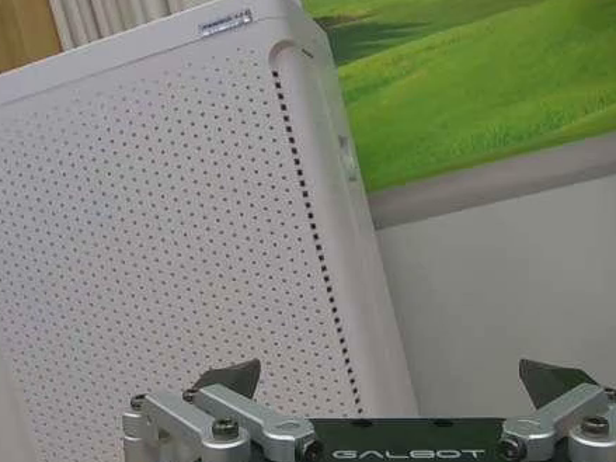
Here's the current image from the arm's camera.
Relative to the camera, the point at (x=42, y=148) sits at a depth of 0.801 meters.
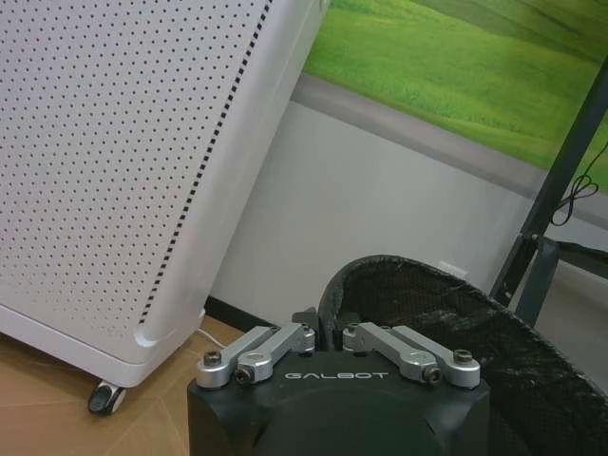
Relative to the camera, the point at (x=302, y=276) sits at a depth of 1.115 meters.
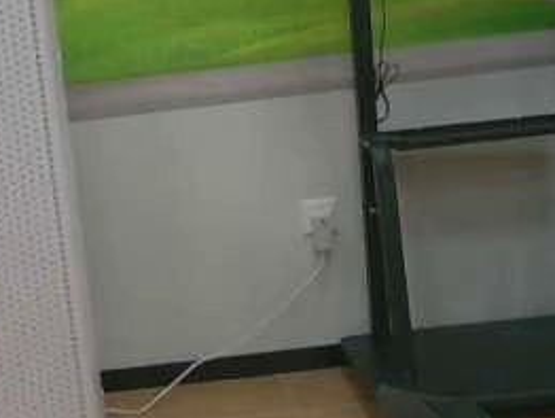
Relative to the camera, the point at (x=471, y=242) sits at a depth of 2.192 meters.
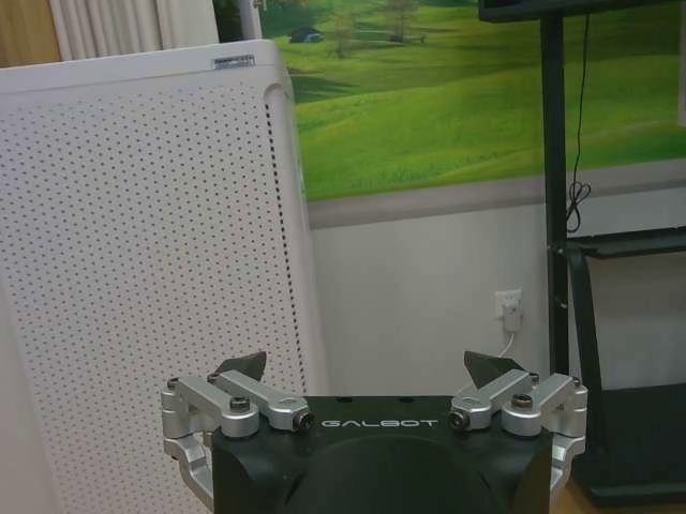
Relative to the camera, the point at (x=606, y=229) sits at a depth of 1.278 meters.
